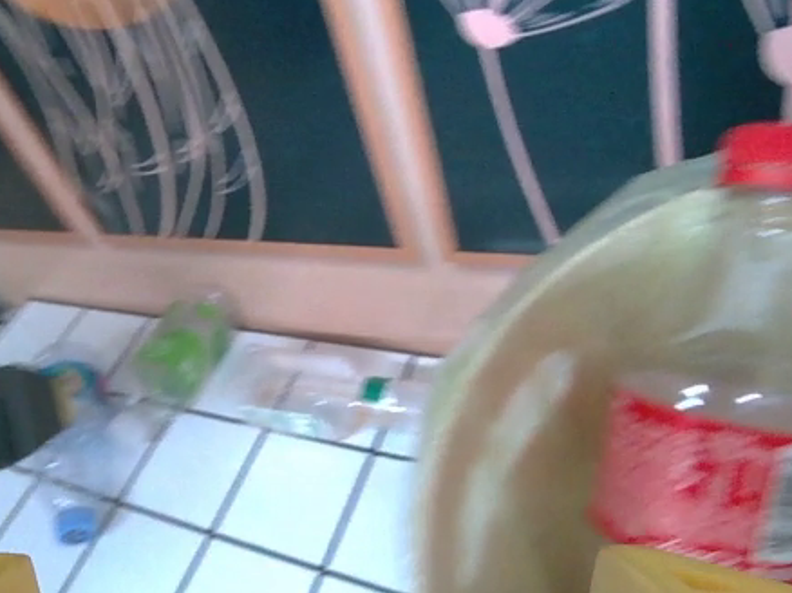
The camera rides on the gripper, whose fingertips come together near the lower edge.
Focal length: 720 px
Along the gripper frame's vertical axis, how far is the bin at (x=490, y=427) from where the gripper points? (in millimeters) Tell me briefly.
You'd move 46 mm down.
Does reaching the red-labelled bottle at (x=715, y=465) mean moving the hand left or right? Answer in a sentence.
In this image, the red-labelled bottle at (x=715, y=465) sits on the gripper's right.
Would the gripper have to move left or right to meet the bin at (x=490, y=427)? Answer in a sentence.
With the gripper as reference, the bin at (x=490, y=427) sits to the right.
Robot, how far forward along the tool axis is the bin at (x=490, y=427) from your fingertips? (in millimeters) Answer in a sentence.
Ignoring sideways offset, the bin at (x=490, y=427) is ahead of the fingertips along the tool axis by 104 mm.
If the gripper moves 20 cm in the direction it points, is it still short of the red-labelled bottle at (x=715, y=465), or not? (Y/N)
N.
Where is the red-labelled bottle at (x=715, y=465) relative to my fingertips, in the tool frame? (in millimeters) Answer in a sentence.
The gripper should go 110 mm right, 47 mm down and 87 mm forward.
